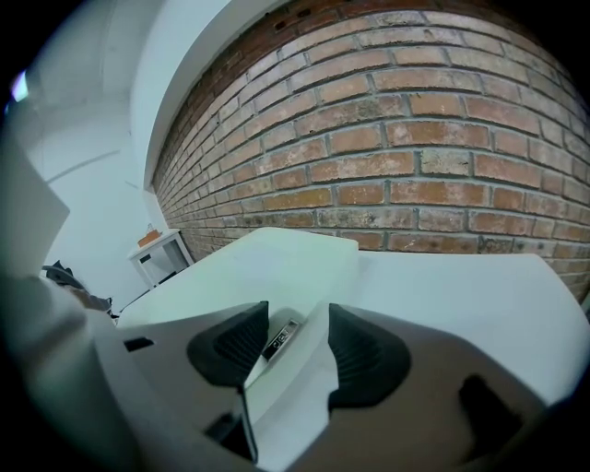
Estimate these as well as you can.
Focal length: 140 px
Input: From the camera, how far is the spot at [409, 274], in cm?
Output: 18.7 cm
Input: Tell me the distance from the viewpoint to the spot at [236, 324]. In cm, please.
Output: 6.3 cm
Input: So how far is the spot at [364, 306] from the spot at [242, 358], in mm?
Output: 164 mm
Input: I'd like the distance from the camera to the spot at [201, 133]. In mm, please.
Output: 461 mm
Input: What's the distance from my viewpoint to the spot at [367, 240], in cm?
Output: 33.4 cm
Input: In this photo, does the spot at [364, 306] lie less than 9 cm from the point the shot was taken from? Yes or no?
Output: No
